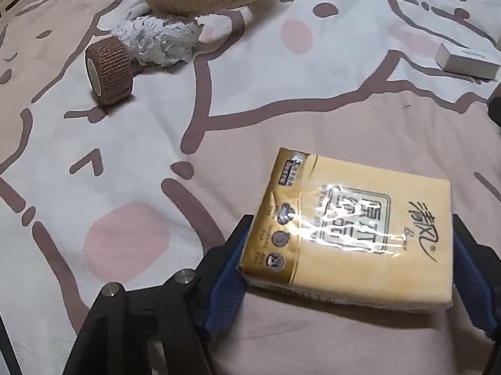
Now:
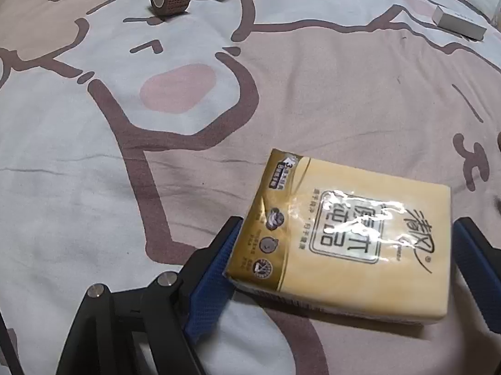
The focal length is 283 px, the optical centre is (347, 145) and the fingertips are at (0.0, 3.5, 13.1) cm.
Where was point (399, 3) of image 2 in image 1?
[396, 47]
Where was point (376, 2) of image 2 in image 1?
[367, 51]
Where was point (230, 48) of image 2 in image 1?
[180, 164]
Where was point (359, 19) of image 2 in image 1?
[347, 81]
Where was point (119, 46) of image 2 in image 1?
[59, 160]
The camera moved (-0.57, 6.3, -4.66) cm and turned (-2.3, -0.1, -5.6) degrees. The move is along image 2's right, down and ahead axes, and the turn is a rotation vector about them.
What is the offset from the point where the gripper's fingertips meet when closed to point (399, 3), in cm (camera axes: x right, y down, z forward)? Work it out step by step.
In image 1: (396, 47)
Lens distortion: too large to triangulate
Depth by eye ≈ 28.0 cm
Right of the camera ≈ 5.7 cm
Down from the camera ≈ -15.7 cm
Offset = (right, down, depth) - fingertips = (5.7, -15.7, 28.0) - (0.0, 3.5, 13.1) = (5.7, -19.2, 14.9) cm
Between the fingers? no
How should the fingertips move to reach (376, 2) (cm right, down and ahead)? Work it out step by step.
In image 1: (367, 51)
Lens distortion: too large to triangulate
Depth by eye ≈ 26.5 cm
Right of the camera ≈ 2.9 cm
Down from the camera ≈ -14.9 cm
Offset = (right, down, depth) - fingertips = (2.9, -14.9, 26.5) - (0.0, 3.5, 13.1) = (2.9, -18.4, 13.4) cm
Between the fingers? no
